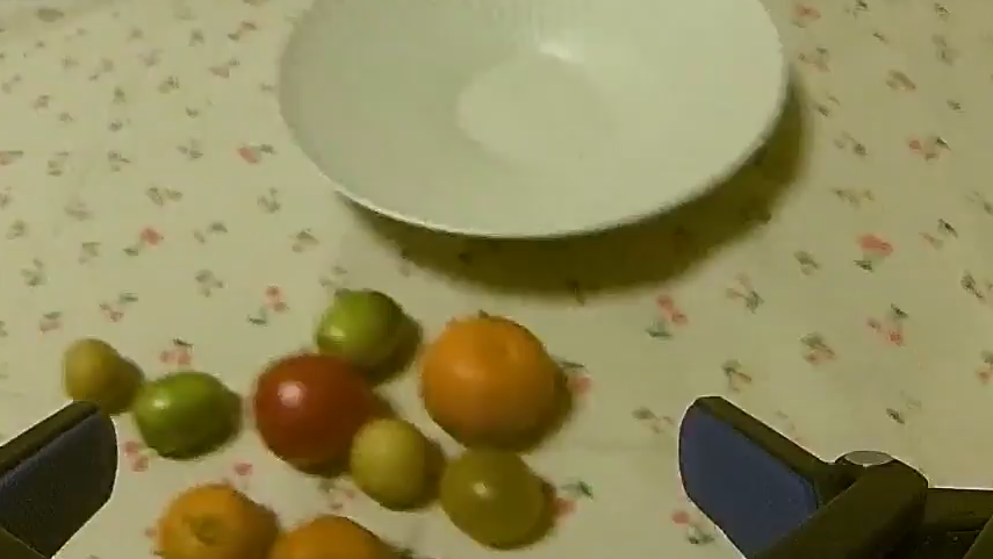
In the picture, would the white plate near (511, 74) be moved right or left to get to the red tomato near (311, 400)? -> Left.
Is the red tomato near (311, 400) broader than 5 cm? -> No.
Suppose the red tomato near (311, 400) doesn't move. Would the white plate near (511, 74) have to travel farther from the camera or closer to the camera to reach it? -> Closer.
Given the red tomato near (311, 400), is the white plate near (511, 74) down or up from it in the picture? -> Up.
